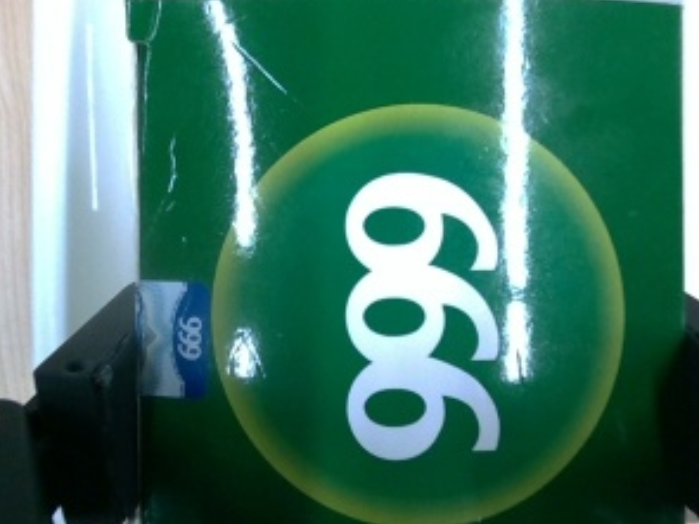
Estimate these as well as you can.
The box at (408, 295) is how far from the camera? 7.0 centimetres.
Can you measure the point at (221, 84) to the box at (408, 295)? 3.8 centimetres.
Tell me the distance between the point at (330, 297) and the point at (313, 86). 2.9 centimetres.
